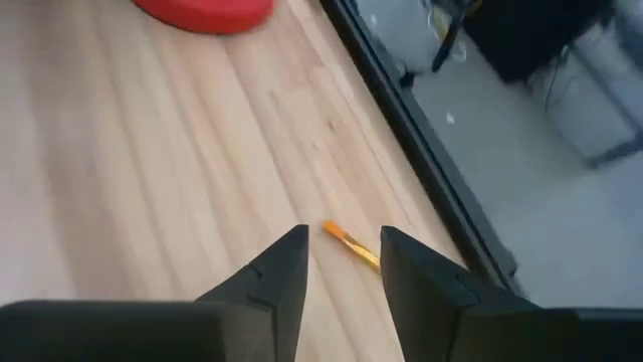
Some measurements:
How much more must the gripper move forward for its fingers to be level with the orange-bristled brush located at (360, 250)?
4.8 inches
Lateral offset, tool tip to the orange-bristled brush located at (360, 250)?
0.8 inches to the right
